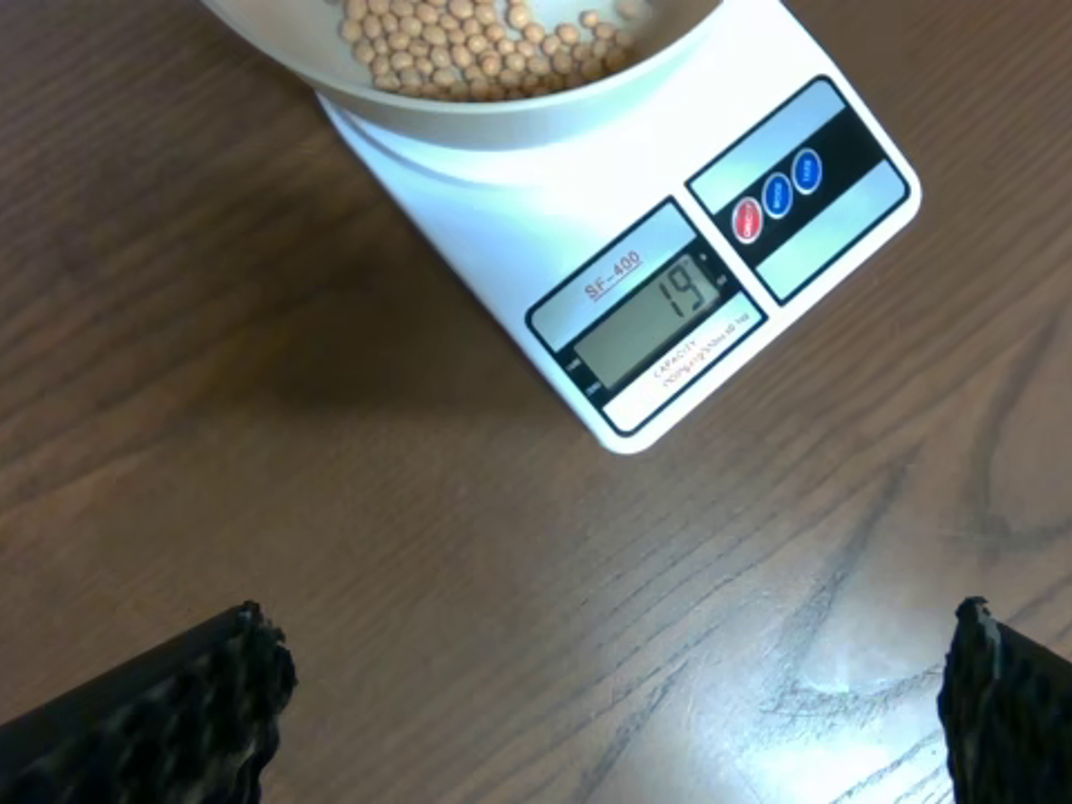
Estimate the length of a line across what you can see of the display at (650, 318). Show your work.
Real size ≈ 5.1 cm
Edge pixels: (590, 366), (704, 276)
Apparent size = √((704 - 590)² + (366 - 276)²) = 145 px
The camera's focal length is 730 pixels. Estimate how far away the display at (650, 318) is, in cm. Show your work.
Depth = focal length × real size / apparent size = 730 × 5.1 / 145 = 25.7 cm
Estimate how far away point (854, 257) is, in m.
0.263
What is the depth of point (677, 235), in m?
0.253
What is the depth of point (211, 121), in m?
0.265
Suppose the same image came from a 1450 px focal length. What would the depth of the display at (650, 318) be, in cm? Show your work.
Depth = focal length × real size / apparent size = 1450 × 5.1 / 145 = 51.0 cm
